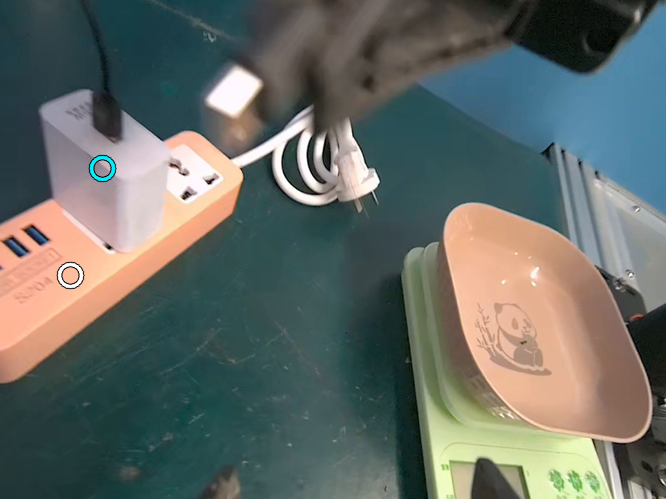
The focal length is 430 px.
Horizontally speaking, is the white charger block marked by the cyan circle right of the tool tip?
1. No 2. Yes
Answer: 1
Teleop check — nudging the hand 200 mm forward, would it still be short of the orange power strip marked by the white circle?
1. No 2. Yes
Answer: 1
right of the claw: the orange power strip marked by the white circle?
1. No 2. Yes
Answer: 1
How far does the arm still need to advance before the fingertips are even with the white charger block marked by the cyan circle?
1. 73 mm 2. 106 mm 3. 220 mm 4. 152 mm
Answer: 2
